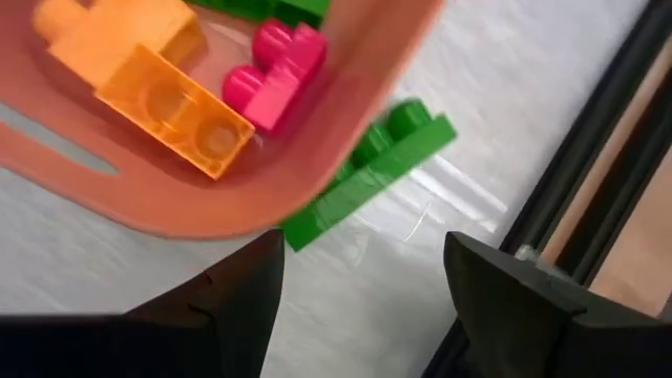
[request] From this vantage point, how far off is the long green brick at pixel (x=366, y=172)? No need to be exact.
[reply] approximately 219 mm
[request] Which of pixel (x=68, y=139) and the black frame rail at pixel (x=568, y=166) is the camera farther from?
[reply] the black frame rail at pixel (x=568, y=166)
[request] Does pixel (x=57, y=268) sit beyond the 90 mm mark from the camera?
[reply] yes
